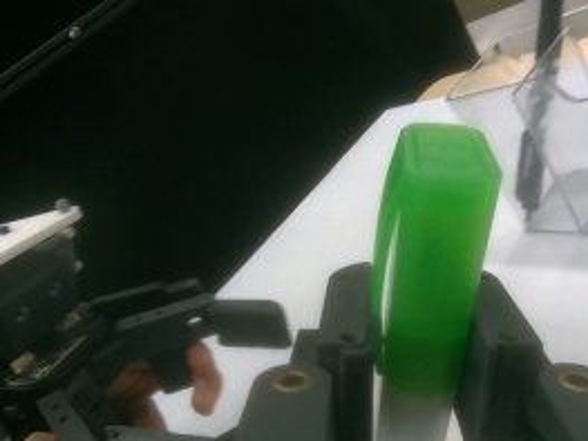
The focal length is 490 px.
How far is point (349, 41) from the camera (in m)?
1.450
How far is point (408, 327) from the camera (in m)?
0.082
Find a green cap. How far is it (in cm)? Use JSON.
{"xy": [443, 175], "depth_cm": 7.2}
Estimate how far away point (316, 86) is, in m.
1.404
